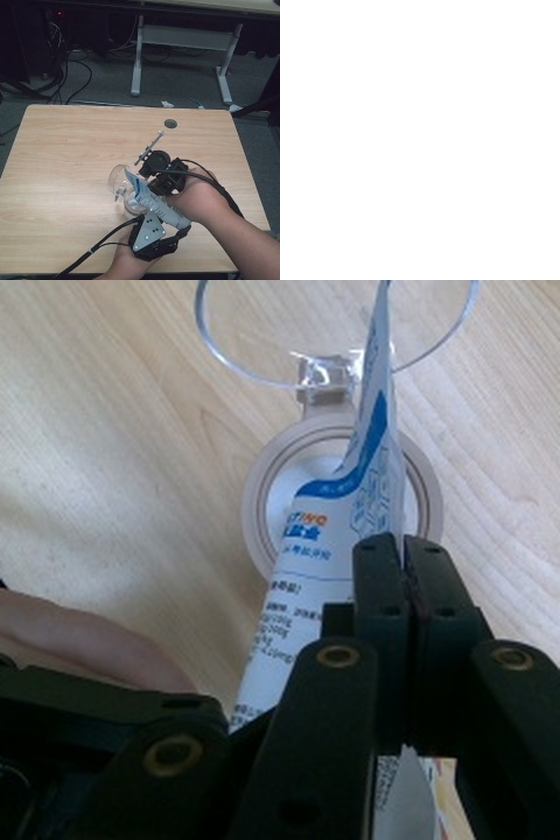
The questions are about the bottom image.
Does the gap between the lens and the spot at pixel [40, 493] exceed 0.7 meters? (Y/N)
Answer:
N
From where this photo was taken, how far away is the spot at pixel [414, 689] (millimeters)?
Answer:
The spot at pixel [414, 689] sits about 83 millimeters away.
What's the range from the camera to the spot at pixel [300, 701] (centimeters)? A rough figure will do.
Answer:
7 centimeters from the camera.
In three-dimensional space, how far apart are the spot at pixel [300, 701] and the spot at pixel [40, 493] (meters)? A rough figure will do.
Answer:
Approximately 0.27 meters.
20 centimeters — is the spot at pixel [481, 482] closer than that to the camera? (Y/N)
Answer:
N
